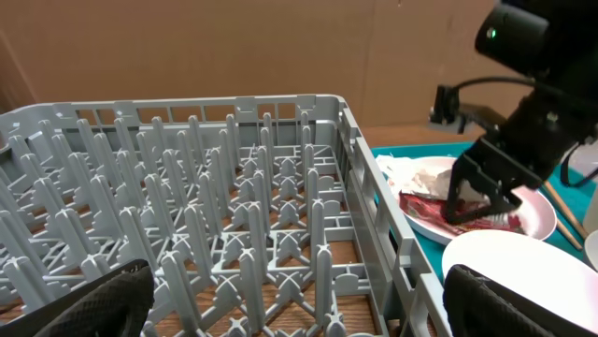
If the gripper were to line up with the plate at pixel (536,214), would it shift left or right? Right.
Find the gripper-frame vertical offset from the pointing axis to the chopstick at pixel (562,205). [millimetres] Down 132 millimeters.
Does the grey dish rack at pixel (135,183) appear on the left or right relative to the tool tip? Left.
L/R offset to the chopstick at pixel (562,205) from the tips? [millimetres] Right 326 millimeters.
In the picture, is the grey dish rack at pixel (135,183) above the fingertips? Yes.
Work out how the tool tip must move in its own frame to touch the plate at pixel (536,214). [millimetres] Right 274 millimeters, down 128 millimeters, forward 219 millimeters.
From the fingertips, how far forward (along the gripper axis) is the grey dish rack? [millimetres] 259 millimeters.
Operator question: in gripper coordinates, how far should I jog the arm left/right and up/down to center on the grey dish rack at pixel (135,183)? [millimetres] Left 204 millimeters, down 110 millimeters.
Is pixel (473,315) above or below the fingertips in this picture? Below.
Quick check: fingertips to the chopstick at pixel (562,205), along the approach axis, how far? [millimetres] 245 millimeters.
